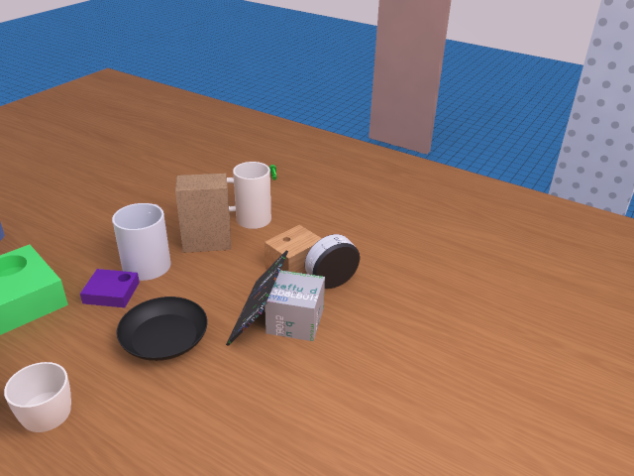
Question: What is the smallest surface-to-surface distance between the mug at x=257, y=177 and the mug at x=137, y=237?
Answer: Approximately 4.1 in.

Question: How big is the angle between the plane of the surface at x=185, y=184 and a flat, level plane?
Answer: Approximately 1 deg.

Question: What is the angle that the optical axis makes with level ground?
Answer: Approximately 35 deg.

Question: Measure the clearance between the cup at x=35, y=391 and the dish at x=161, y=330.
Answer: Approximately 3.3 in.

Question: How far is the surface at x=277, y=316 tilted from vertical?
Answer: Approximately 0 deg.

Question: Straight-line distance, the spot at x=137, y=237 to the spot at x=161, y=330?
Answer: Approximately 6.0 in.

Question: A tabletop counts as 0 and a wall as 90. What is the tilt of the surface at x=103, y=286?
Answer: Approximately 0 deg.

